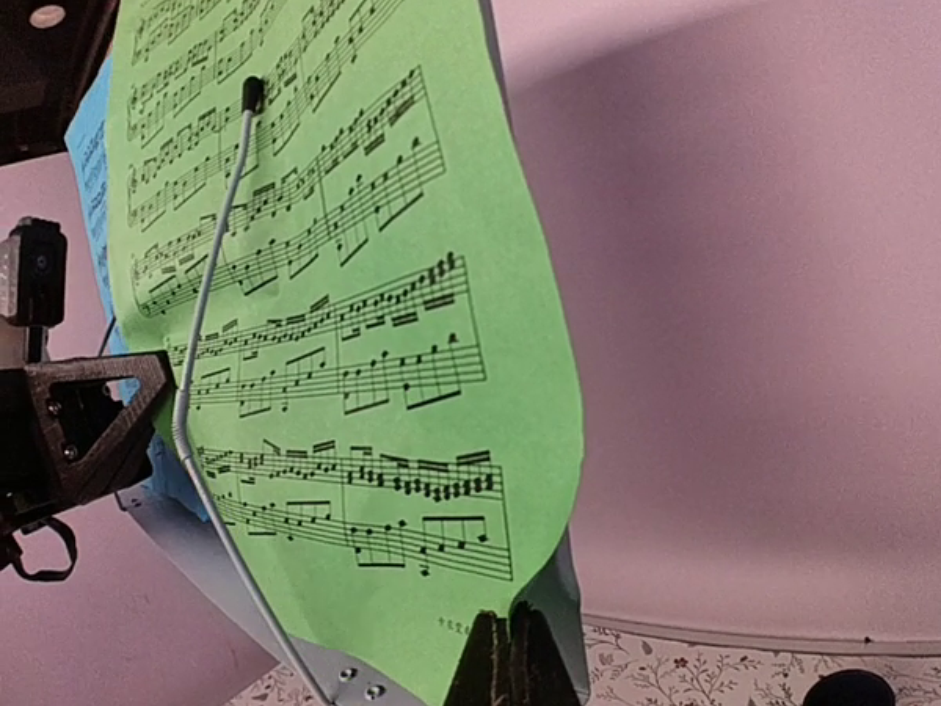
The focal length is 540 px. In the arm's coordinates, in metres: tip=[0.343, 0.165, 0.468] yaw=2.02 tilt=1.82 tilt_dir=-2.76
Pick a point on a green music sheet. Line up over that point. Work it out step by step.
Green music sheet: at (388, 408)
Spot straight below the gripper: (511, 630)
Error right in the image ≈ -0.016 m
Error up in the image ≈ 0.031 m
Image right, in the arm's axes = (cos(yaw), sin(yaw)) = (cos(2.02), sin(2.02)) = (-0.434, 0.901)
Image up, in the arm's axes = (-sin(yaw), cos(yaw)) = (-0.901, -0.434)
Move = error right × image right + error up × image up = -0.016 × (-0.434, 0.901) + 0.031 × (-0.901, -0.434) = (-0.021, -0.028) m
Target = tip + move = (0.343, 0.165) + (-0.021, -0.028) = (0.322, 0.137) m
Length of the move = √((-0.021)² + (-0.028)²) = 0.035 m
Lined up before moving (within 0.02 m)? 0.035 ≥ 0.02, so no
